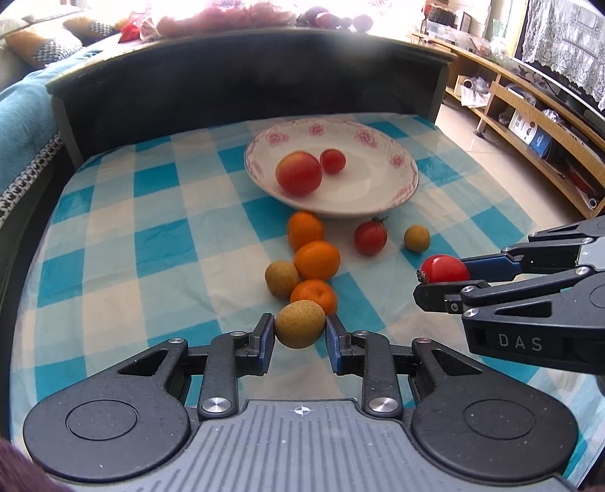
> Distance from camera to the small tomato at x=333, y=161 minus distance to the checked cloth at x=159, y=242: what is it?
(A) 6.0cm
(B) 3.4cm
(C) 2.0cm
(A)
> Distance from camera to the stemmed tomato at x=371, y=237 minus distance to the small brown fruit at x=300, y=328: what is it?
(A) 15.7cm
(B) 42.0cm
(C) 25.7cm
(D) 9.6cm
(D)
> Distance from camera to the large red fruit at x=299, y=178 minus distance to the surface at x=259, y=286: what is it?
(A) 8.9cm
(B) 1.9cm
(C) 4.1cm
(D) 19.1cm
(C)
> Distance from camera to the white plate at x=393, y=189 minus distance to the surface at x=437, y=470: what is it?
(A) 24.5cm
(B) 36.0cm
(C) 16.7cm
(A)
> Distance from camera to the dark board at x=265, y=83 minus distance to the surface at x=290, y=392: what is it?
(A) 18.8cm
(B) 26.6cm
(C) 9.5cm
(D) 13.4cm
(A)
> How far off is the checked cloth at x=159, y=242 from the surface at x=259, y=286?
(A) 17.1cm
(B) 10.3cm
(B)
> need distance the small brown fruit at x=300, y=328 to the small tomato at x=333, y=161
(A) 13.6cm
(B) 20.7cm
(B)
> Estimate the distance from the camera to the surface at x=261, y=129.
(A) 81.7cm
(B) 37.5cm
(B)
